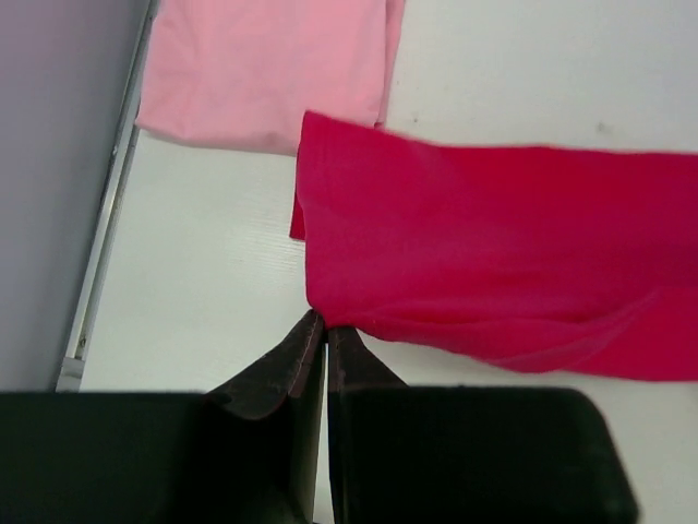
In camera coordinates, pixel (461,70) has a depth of 44.2 cm.
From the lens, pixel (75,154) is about 44.1 cm away.
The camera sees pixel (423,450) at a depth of 3.1 cm.
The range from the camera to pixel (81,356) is 44.3 cm.
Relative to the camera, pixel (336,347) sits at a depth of 10.5 cm.
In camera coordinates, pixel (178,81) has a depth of 43.2 cm.
